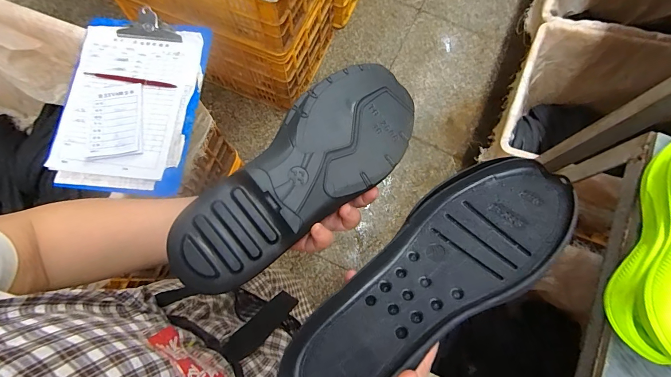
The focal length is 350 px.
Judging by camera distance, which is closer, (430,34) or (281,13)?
(281,13)

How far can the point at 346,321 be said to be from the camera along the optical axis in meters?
0.275

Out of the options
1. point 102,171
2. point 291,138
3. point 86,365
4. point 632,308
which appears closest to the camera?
point 86,365

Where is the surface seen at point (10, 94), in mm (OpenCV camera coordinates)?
(-860, -249, 916)

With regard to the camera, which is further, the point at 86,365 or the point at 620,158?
the point at 620,158

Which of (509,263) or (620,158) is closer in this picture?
(509,263)

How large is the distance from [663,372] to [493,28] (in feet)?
5.393

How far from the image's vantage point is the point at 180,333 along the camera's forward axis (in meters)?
0.300

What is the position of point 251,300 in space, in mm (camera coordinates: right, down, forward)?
(-130, 174, 541)

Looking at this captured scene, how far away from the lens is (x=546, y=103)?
1303 mm

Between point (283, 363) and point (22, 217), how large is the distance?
0.893 ft

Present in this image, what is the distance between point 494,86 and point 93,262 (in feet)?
5.361

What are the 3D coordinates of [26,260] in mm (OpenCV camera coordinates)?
(-268, 63, 301)

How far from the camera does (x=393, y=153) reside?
313 millimetres

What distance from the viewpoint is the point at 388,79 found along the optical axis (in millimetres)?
336

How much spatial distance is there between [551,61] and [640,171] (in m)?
0.851

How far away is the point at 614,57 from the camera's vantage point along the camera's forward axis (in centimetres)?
104.9

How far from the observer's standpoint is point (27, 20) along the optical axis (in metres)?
0.652

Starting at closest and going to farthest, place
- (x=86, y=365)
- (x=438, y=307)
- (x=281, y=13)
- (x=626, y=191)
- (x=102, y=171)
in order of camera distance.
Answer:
(x=86, y=365) → (x=438, y=307) → (x=626, y=191) → (x=102, y=171) → (x=281, y=13)

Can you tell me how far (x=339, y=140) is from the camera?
30.1 cm

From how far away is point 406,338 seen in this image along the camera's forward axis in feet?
0.840

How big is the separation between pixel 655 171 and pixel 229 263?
49.7 cm

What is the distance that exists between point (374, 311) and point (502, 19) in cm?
184.6
